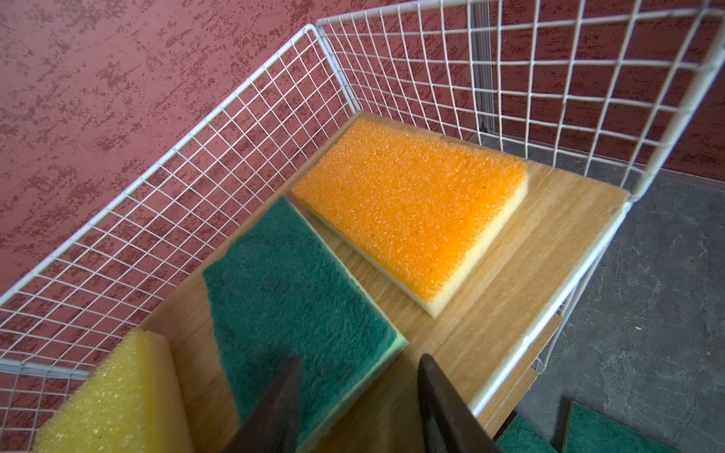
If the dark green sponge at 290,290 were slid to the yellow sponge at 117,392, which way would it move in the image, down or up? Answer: Down.
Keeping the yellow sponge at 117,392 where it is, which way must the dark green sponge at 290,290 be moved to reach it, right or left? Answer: Left.
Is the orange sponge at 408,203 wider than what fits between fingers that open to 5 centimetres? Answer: Yes.
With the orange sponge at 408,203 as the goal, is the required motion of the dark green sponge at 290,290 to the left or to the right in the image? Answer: Right.
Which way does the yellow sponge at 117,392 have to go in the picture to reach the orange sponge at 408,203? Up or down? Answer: Up.
